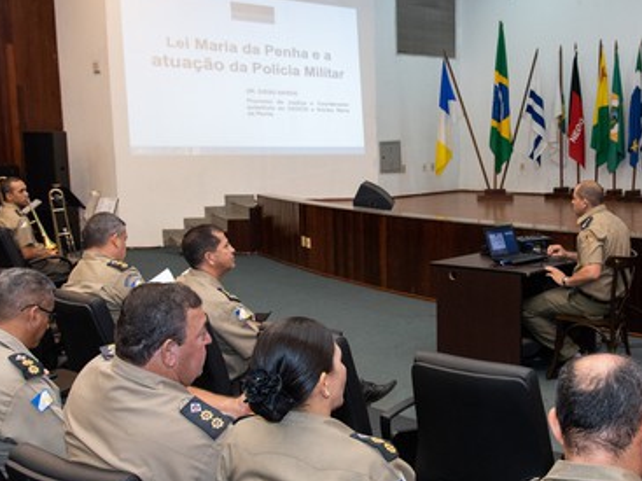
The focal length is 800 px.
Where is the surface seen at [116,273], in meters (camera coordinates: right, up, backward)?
(-0.96, -0.16, -3.90)

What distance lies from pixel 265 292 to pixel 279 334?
18.0 feet

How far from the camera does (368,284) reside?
284 inches

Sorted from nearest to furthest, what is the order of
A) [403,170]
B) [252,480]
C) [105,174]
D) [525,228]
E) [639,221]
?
[252,480], [525,228], [639,221], [105,174], [403,170]

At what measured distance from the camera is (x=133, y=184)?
9.39 m

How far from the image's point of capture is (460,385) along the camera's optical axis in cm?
219

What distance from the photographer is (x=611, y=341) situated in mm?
4366

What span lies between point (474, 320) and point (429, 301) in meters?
1.89

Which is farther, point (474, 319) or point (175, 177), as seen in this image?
point (175, 177)

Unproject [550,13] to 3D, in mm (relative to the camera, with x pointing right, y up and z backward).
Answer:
(3274, 3251, -11277)

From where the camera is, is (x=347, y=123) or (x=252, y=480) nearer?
(x=252, y=480)

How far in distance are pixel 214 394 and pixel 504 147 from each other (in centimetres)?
914

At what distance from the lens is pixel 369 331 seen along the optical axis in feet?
18.4

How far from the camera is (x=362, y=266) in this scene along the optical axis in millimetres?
7264

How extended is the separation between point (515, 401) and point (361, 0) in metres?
9.30

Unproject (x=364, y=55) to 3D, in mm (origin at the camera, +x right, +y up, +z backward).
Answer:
(590, 2456, -10689)

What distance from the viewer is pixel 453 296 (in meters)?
4.65

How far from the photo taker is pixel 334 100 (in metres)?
10.4

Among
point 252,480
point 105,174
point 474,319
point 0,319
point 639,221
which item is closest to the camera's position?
point 252,480

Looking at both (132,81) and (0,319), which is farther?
(132,81)

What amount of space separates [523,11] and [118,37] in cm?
586

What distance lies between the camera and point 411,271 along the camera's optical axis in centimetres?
669

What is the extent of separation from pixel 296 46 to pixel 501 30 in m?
3.07
